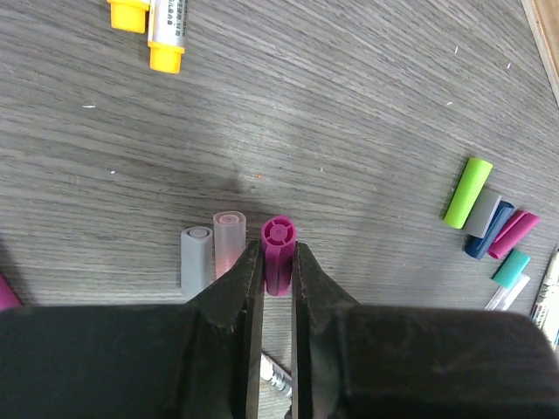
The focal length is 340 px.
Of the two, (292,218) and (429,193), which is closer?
(292,218)

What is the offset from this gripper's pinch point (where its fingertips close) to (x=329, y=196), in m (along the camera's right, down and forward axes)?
(0.026, -0.023, 0.012)

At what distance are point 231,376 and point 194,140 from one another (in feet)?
0.279

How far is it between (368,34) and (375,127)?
0.039m

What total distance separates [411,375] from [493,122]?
0.205 meters

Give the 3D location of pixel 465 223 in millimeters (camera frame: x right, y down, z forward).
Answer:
(119, 8, 217)

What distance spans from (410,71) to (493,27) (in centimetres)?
5.2

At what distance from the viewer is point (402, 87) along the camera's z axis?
0.503 ft

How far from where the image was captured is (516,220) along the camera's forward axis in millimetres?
240

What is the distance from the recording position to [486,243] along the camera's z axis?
0.728 feet

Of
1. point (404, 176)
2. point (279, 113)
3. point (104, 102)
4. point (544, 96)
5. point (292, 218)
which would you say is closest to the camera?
point (104, 102)

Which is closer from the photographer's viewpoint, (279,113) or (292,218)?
(279,113)

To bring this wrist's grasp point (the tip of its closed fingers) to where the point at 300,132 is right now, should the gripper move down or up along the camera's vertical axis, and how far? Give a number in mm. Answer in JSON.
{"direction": "up", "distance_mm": 49}

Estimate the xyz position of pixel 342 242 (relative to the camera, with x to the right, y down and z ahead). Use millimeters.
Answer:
(33, 16, 178)

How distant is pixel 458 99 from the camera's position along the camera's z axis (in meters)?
0.172

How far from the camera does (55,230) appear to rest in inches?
4.51

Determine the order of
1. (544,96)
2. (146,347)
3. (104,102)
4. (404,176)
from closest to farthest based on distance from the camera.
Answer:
1. (146,347)
2. (104,102)
3. (404,176)
4. (544,96)

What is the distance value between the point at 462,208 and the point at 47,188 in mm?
201

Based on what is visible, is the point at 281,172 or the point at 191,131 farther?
the point at 281,172

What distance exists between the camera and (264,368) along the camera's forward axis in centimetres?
19.0

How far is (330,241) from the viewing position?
0.570 feet

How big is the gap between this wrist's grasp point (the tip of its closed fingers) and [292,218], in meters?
0.017

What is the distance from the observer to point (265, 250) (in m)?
0.130

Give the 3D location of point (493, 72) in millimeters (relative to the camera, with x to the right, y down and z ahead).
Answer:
(110, -71, 175)

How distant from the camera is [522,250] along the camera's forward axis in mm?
274

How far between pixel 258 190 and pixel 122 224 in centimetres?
5.4

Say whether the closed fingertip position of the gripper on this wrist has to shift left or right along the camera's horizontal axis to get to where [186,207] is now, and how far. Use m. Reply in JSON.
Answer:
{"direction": "left", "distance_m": 0.034}
